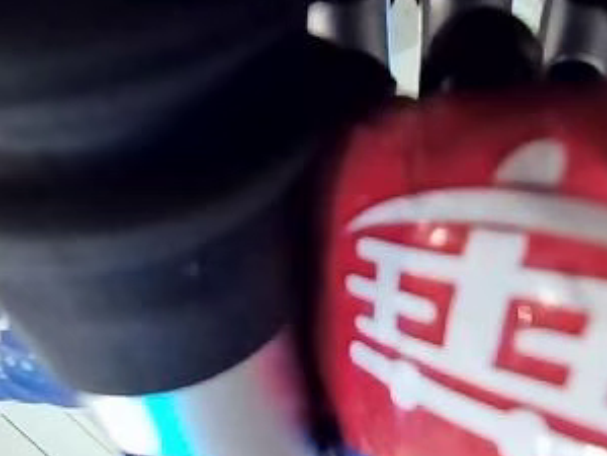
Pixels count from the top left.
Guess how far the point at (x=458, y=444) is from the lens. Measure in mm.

68 mm

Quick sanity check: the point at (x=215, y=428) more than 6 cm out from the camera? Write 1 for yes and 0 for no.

1

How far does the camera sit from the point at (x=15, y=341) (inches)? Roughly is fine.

4 in

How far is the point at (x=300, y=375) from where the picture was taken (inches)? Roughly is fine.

3 in

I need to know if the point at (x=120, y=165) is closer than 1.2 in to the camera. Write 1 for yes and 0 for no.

0

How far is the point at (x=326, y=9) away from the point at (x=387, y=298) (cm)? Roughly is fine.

6 cm

